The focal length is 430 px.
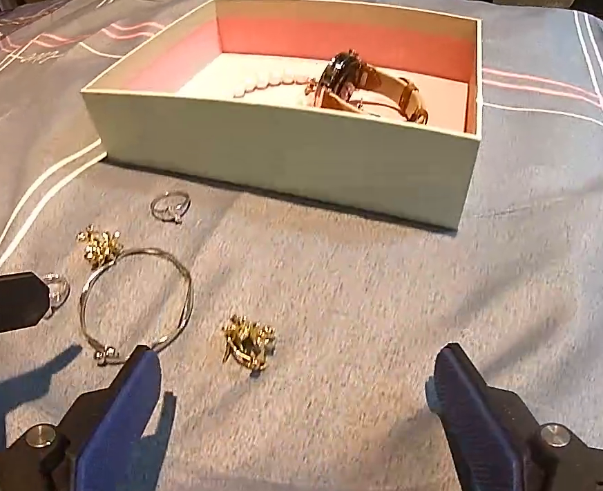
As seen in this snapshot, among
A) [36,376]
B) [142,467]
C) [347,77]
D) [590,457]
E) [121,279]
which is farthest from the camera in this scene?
[347,77]

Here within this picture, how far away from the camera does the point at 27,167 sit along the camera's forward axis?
0.221 metres

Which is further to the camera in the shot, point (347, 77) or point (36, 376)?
point (347, 77)

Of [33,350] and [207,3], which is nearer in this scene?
[33,350]

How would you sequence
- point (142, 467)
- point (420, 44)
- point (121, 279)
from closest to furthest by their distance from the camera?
point (142, 467), point (121, 279), point (420, 44)

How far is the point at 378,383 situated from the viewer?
5.10 inches

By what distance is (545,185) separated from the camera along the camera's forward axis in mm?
185

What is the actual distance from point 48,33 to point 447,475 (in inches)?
22.92

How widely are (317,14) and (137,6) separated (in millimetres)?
279

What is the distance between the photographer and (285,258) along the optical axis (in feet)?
0.556

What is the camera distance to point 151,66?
0.792ft

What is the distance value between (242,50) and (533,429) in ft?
1.035

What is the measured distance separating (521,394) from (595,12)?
95.64 inches

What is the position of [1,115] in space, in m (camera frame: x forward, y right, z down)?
(0.288, -0.260, -0.111)

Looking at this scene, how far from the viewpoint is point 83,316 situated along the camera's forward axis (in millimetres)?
153

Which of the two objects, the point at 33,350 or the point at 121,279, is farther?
the point at 121,279

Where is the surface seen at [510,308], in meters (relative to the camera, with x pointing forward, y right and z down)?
(0.138, 0.075, 0.023)

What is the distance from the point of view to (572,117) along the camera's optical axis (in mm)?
227

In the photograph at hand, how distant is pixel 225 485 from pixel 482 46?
33.6cm

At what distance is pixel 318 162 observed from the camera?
0.575 ft

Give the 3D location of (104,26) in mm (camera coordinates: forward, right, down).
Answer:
(395, -221, -244)

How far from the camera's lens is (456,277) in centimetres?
15.5
